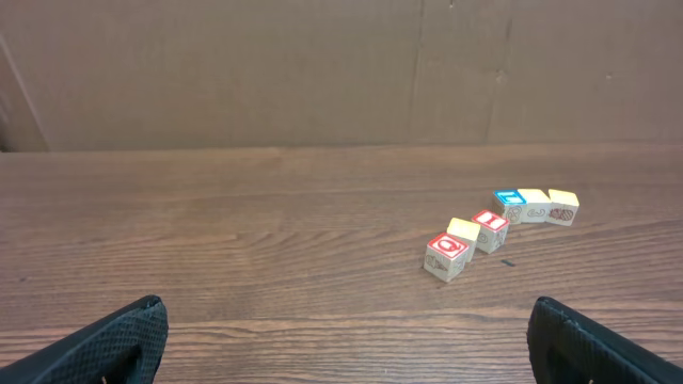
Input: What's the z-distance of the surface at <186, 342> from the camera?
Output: 0.275 m
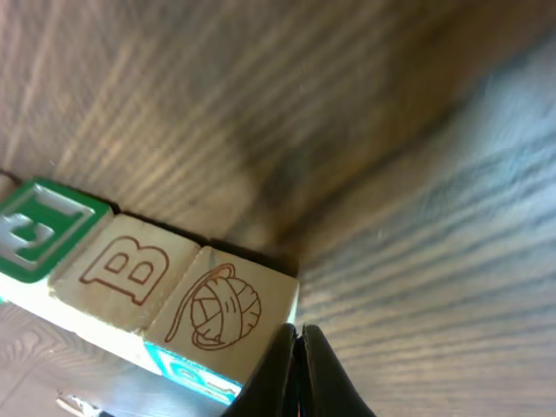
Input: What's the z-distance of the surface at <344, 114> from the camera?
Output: 0.065 m
